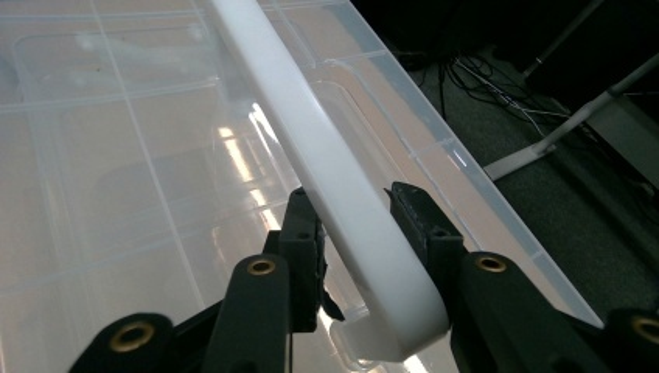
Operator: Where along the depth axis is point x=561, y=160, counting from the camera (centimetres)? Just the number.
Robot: 157.3
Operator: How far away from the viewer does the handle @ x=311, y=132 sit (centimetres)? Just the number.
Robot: 9.5
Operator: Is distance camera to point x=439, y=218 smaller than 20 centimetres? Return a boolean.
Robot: True
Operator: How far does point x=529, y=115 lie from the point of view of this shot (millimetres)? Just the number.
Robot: 1671
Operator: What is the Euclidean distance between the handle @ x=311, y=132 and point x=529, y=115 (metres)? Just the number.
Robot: 1.898
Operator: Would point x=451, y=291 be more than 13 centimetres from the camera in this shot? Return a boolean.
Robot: False
